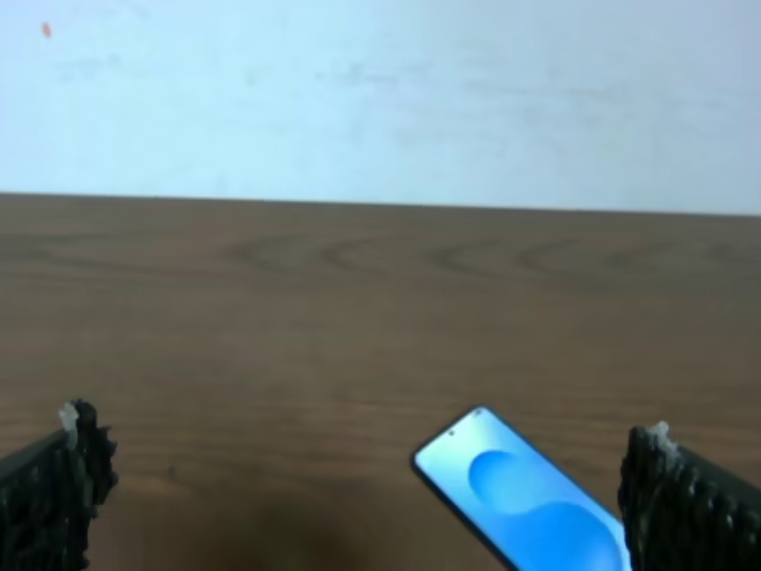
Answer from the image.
the phone at (x=542, y=523) alignment move from the tool axis: Right by 10 centimeters / down by 20 centimeters.
